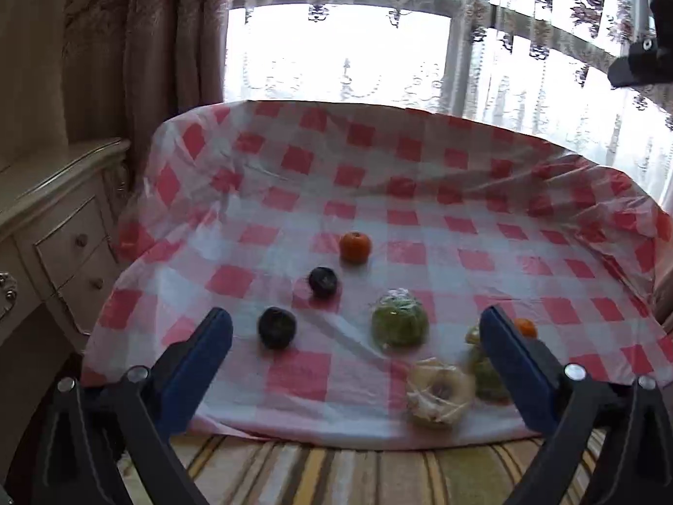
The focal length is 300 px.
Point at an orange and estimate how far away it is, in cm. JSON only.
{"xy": [353, 244], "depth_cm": 40.1}
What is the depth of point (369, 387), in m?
0.251
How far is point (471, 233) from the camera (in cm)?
51.1
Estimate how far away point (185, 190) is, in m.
0.440
